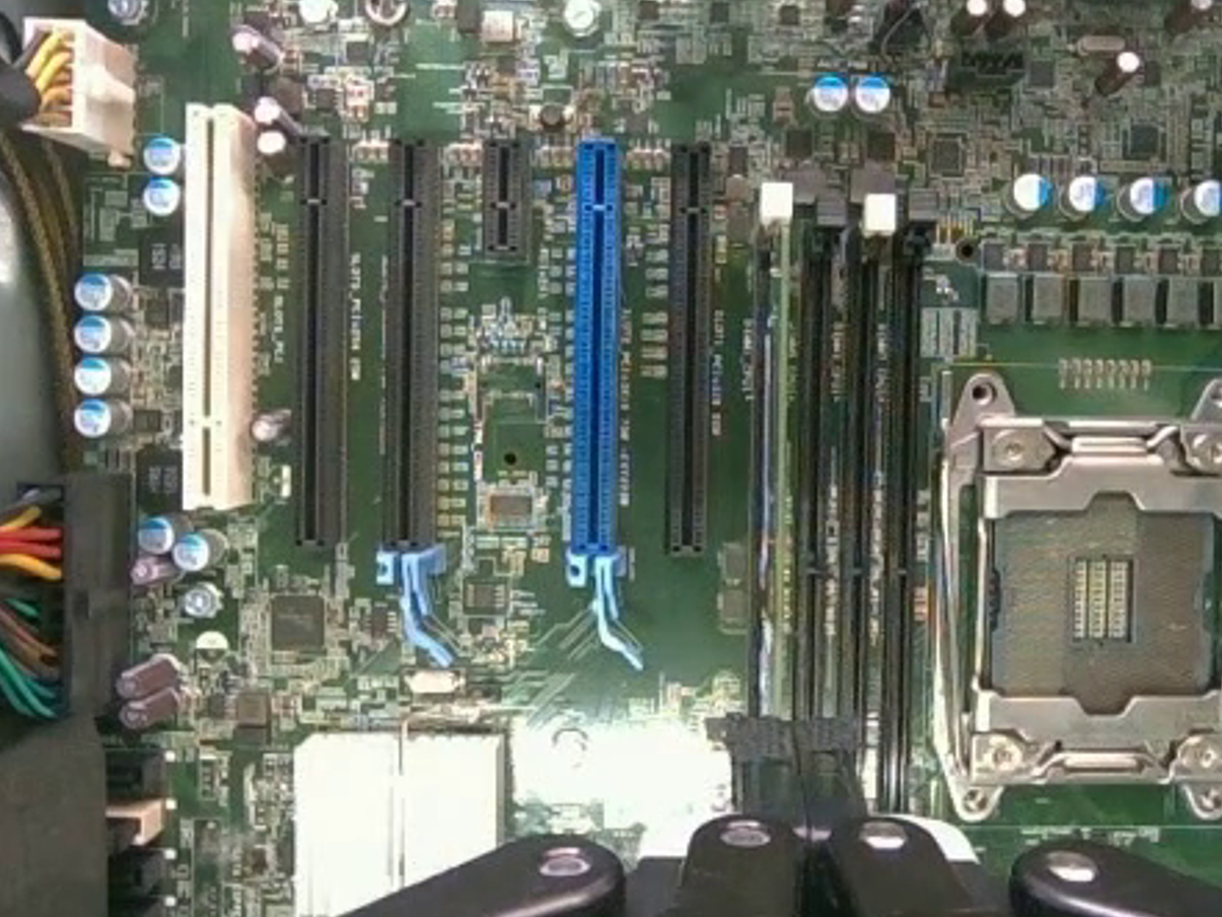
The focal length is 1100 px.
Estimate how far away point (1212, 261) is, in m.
0.253
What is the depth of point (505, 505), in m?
0.248
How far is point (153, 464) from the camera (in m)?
0.241
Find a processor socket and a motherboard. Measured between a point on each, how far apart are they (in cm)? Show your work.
Processor socket: pixel (1101, 649), depth ≈ 25.1 cm
Motherboard: pixel (899, 355), depth ≈ 24.9 cm
Gap across the image ≈ 8.3 cm
Depth gap = 25.1 − 24.9 = 0.2 cm
Total distance = √(gap across the image² + depth gap²) = √(8.3² + 0.2²) = 8.3 cm
